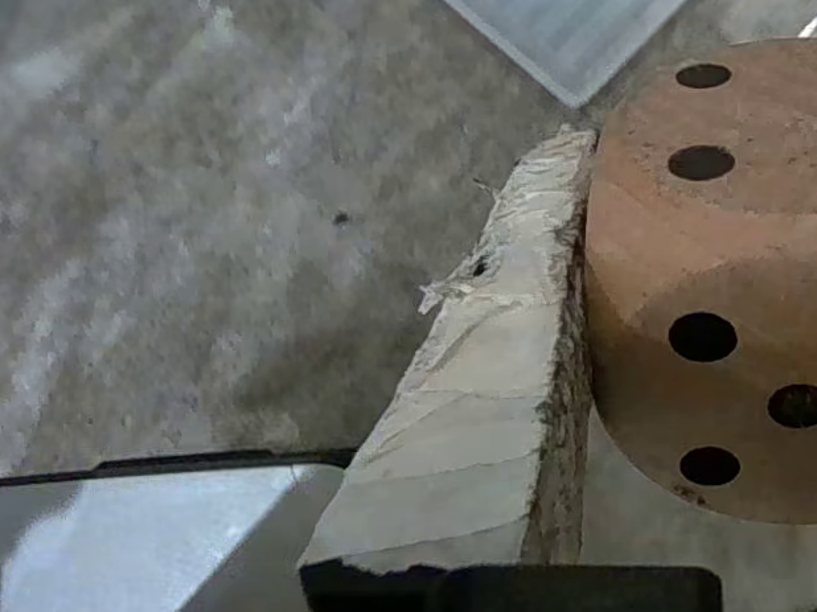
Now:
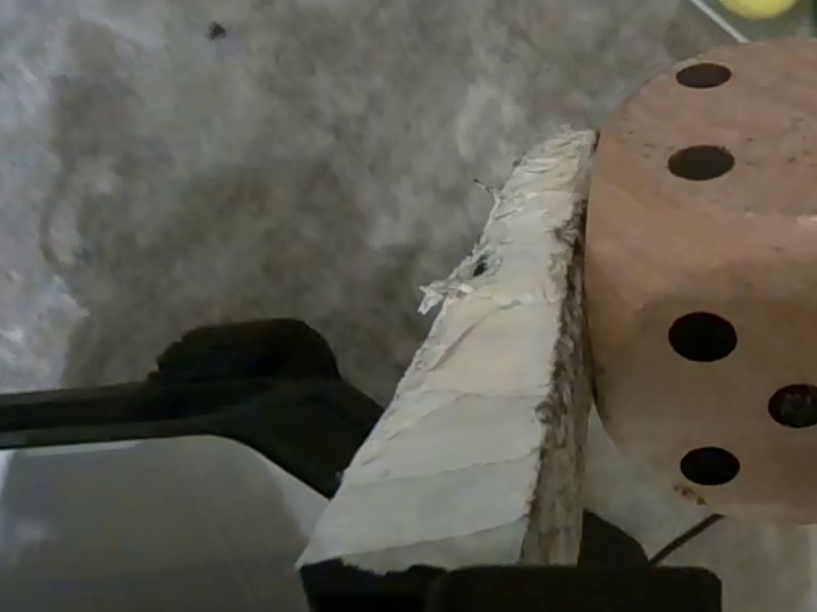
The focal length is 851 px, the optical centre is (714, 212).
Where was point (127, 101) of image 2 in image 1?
[258, 272]
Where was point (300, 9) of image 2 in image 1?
[410, 203]
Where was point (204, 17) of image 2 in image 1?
[333, 208]
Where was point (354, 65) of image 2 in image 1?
[447, 246]
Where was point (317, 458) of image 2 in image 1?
hidden
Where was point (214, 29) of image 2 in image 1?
[339, 218]
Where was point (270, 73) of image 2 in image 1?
[378, 252]
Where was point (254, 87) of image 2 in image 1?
[363, 263]
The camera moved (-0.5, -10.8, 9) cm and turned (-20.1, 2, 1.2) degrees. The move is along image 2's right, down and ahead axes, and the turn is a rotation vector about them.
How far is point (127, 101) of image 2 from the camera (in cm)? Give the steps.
In image 1: (258, 272)
Lens distortion: small
Corrected for the turn = (258, 272) rotated by (20.1, -2, -1.2) degrees = (199, -24)
Parallax in y = -24 - 101 = -125 px
Pixels from centre = -24 - 212 = -236 px
Depth = (focal length · move down - pixels from centre · move ahead) / parallax = (851 · (-10.8) - (-236) · 9) / (-125) = (-9190.8 - (-2124)) / (-125) = -7066.8 / (-125) = 56.5 cm
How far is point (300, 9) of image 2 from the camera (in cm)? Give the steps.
In image 1: (410, 203)
Lens distortion: small
Corrected for the turn = (410, 203) rotated by (20.1, -2, -1.2) degrees = (350, -105)
Parallax in y = -105 - 9 = -114 px
Pixels from centre = -105 - 212 = -317 px
Depth = (focal length · move down - pixels from centre · move ahead) / parallax = (851 · (-10.8) - (-317) · 9) / (-114) = (-9190.8 - (-2853)) / (-114) = -6337.8 / (-114) = 55.6 cm
